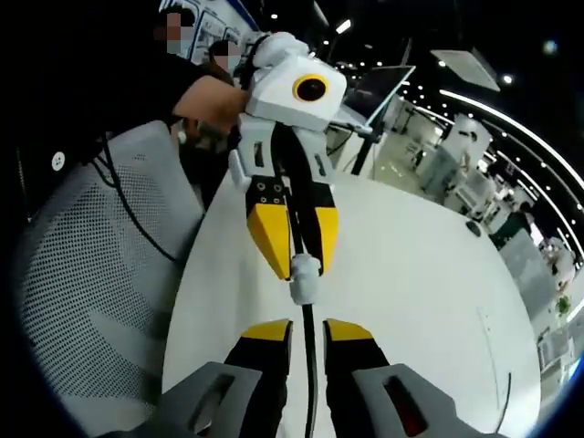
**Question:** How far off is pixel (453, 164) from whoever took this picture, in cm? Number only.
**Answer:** 231.0

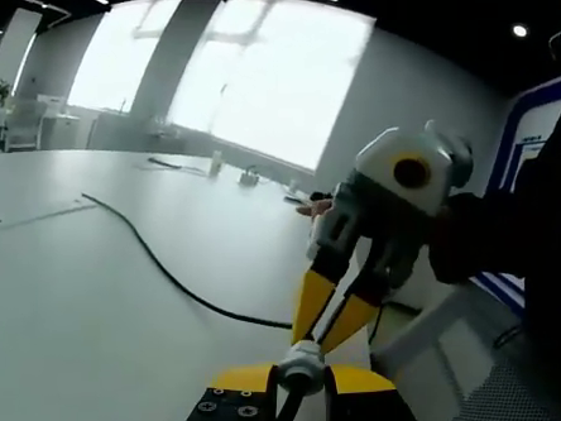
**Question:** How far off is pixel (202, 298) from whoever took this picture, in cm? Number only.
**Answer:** 33.1

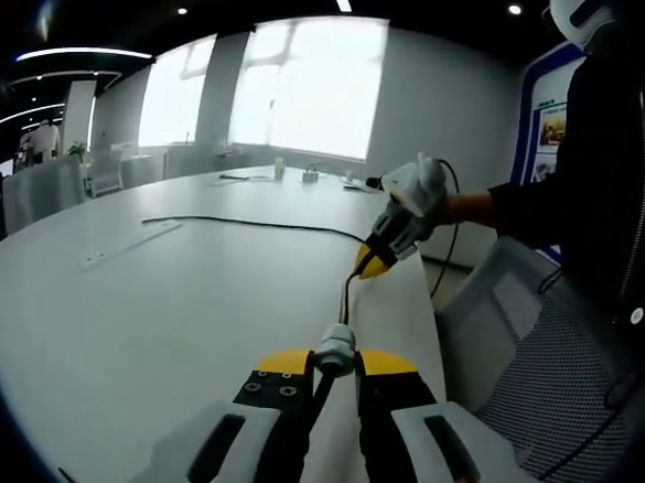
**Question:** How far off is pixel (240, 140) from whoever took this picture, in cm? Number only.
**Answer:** 275.5

